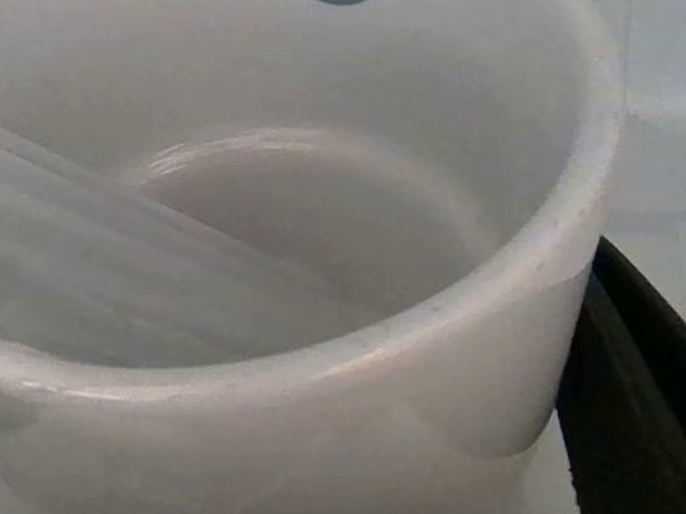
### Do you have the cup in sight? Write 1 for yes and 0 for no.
1

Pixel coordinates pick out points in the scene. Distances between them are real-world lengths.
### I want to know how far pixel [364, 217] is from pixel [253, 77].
Approximately 2.7 centimetres

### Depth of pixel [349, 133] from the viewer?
Approximately 13.3 centimetres

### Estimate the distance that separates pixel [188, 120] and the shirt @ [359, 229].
Not in this picture

